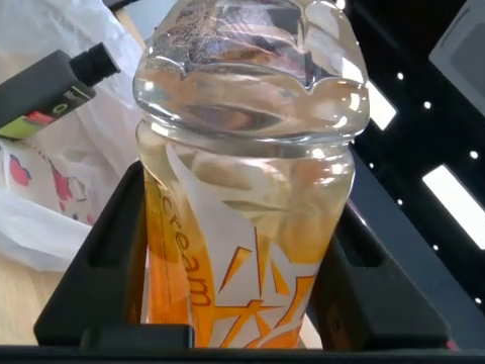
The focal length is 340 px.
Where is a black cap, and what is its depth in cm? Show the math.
Location: (93, 65)
Edge pixels: (75, 76), (110, 56)
Span in pixels = √((110 - 75)² + (76 - 56)²) = 40 px
Physical span ≈ 3.4 cm
Distance = focal length · physical span / span in pixels = 340 · 3.4 / 40 = 28.9 cm
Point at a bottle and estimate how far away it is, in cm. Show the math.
Location: (49, 90)
Edge pixels: (30, 66), (61, 117)
Span in pixels = √((61 - 30)² + (117 - 66)²) = 60 px
Physical span ≈ 5.0 cm
Distance = focal length · physical span / span in pixels = 340 · 5.0 / 60 = 28.3 cm
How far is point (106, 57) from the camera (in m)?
0.29
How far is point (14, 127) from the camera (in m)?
0.28
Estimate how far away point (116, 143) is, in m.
0.39
